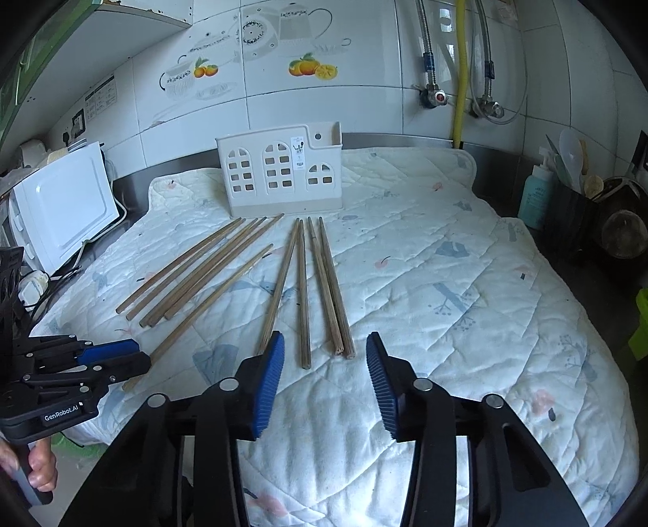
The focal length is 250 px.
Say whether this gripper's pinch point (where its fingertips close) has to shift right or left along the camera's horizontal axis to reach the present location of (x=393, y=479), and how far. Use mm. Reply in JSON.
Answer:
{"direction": "right", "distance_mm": 37}

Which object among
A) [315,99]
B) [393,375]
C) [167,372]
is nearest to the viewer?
[393,375]

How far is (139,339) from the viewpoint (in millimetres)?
191

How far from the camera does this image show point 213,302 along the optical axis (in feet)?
0.76

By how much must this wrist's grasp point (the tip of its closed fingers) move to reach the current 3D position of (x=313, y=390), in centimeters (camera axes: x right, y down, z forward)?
(-0.8, 3.9, 2.5)

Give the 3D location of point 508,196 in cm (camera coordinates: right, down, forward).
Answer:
(45.2, -19.4, 46.4)

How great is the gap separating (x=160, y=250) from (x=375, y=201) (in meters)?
0.37

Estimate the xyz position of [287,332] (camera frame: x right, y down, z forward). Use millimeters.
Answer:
(-29, 46, 197)

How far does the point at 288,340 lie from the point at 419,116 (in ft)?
1.67

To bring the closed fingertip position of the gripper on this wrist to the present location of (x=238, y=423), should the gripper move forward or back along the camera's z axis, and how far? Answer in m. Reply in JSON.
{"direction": "back", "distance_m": 0.067}

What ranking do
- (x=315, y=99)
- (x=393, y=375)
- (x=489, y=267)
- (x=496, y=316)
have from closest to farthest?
(x=393, y=375) → (x=496, y=316) → (x=489, y=267) → (x=315, y=99)

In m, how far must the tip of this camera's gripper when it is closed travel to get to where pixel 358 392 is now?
0.05

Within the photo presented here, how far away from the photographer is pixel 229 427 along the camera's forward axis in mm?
58

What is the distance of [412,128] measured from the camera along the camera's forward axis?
44.1 centimetres

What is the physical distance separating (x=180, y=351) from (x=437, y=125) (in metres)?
0.59

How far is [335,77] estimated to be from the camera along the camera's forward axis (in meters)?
0.39

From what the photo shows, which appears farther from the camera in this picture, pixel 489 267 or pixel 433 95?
pixel 433 95

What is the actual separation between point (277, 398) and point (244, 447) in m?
0.04

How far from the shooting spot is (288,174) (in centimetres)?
35.2

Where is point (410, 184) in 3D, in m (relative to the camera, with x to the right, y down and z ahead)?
(0.181, -0.191, 0.475)

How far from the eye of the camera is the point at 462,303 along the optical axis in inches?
8.10

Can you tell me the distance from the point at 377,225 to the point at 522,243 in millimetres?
224

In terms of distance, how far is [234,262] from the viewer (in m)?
0.29

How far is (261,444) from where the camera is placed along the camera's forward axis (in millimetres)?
121

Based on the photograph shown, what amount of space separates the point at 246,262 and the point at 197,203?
0.32 m

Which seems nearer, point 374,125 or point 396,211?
point 396,211
